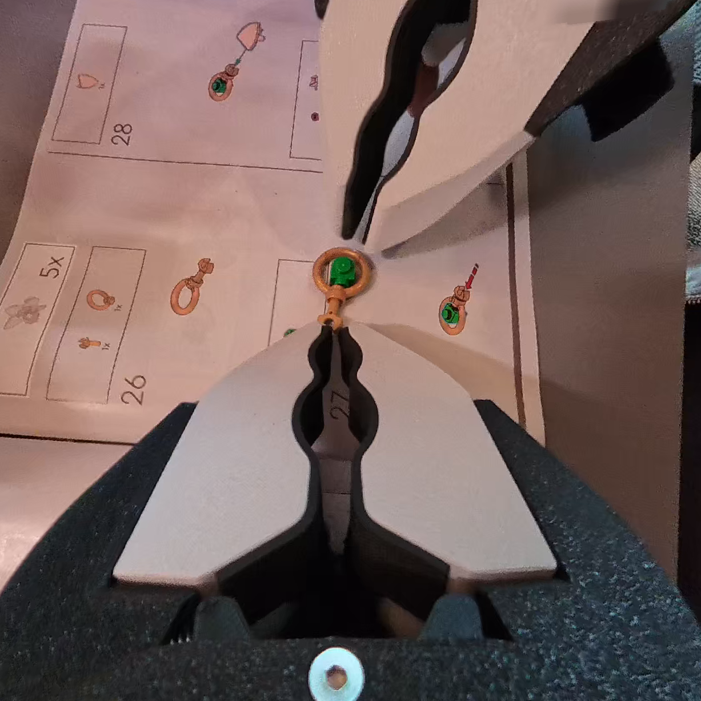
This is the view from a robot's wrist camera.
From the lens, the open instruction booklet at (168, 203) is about sixteen centimetres away.
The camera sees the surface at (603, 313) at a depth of sixteen centimetres.
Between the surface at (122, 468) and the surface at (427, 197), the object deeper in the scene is the surface at (427, 197).
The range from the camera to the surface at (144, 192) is sixteen centimetres.
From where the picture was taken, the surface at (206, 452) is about eight centimetres away.
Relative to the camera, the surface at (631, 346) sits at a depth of fifteen centimetres.
